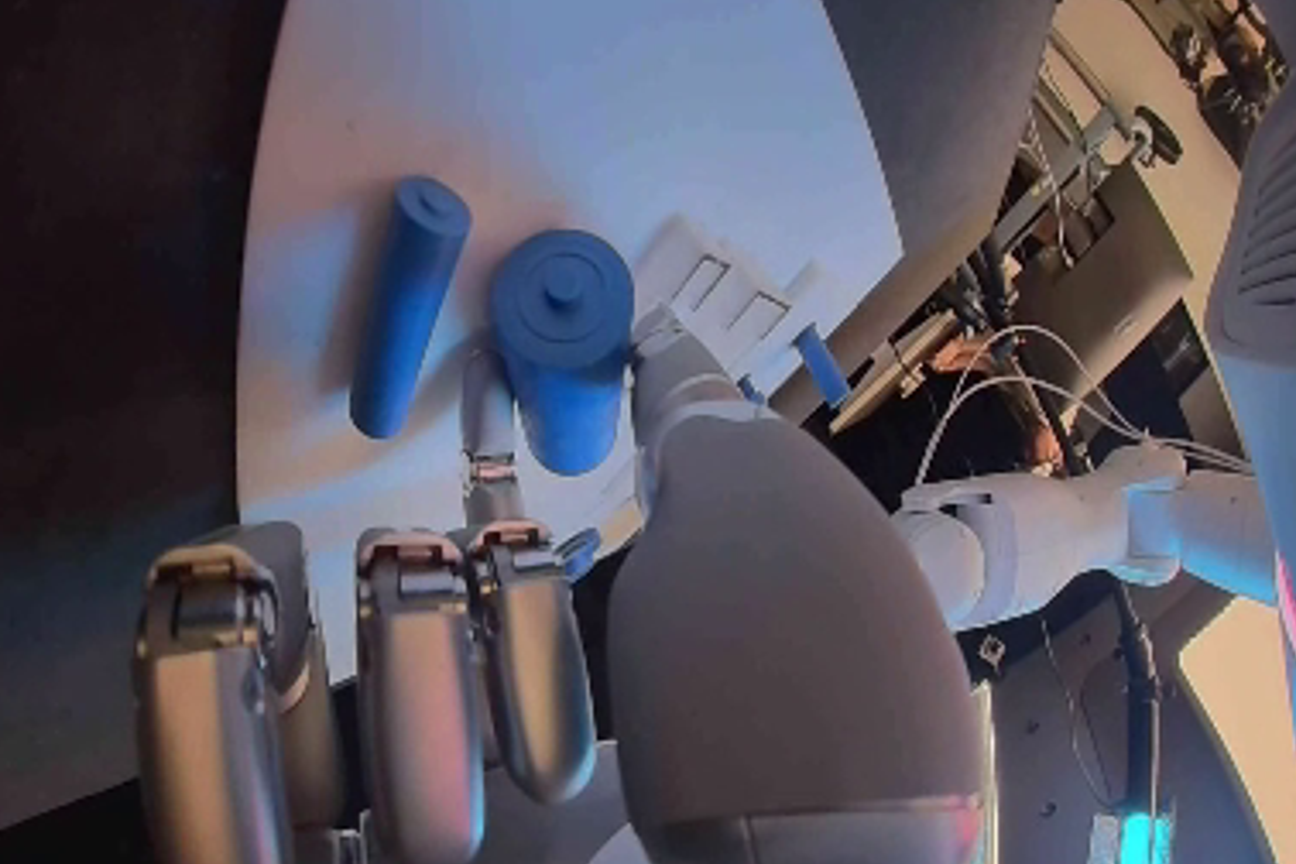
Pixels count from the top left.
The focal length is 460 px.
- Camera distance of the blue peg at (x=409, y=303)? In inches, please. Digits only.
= 3
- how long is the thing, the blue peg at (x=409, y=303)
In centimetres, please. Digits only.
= 5
